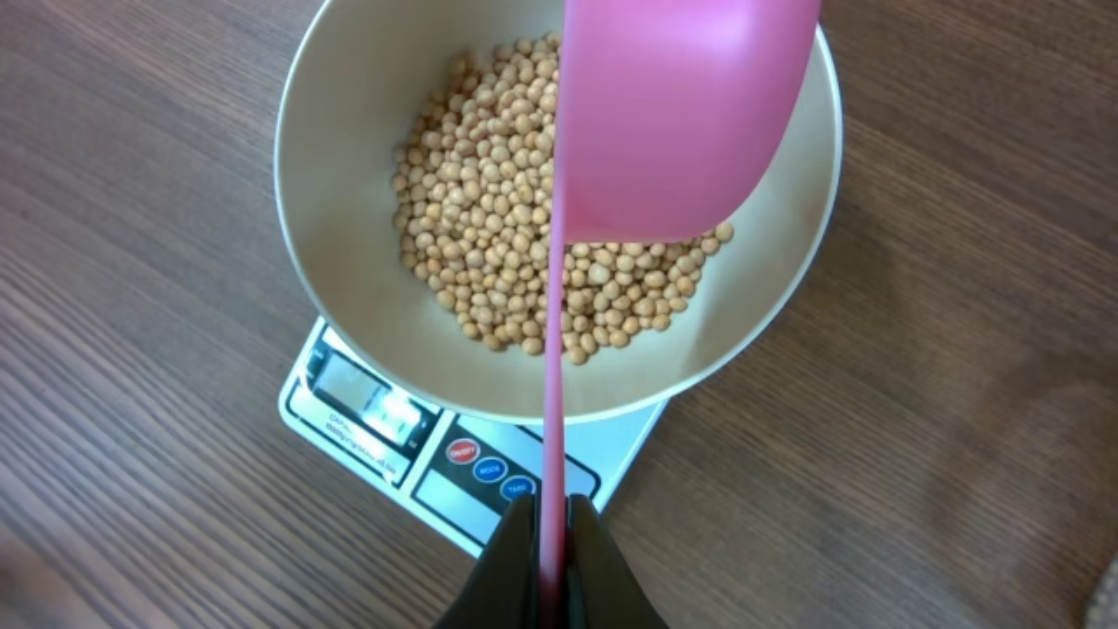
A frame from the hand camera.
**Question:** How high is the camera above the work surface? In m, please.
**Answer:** The camera is at 0.260 m.

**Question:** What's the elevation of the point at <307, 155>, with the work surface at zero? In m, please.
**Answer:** Its height is 0.093 m.

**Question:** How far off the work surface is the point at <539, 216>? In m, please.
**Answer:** Its height is 0.058 m.

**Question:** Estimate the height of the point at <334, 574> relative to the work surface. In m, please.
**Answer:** Its height is 0.000 m.

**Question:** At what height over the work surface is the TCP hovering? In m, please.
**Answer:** I'd estimate 0.164 m.

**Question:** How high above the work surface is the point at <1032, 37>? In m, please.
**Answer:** Its height is 0.000 m.

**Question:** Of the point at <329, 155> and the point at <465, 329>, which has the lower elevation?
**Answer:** The point at <465, 329> is lower.

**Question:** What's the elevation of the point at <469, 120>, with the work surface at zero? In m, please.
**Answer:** Its height is 0.057 m.

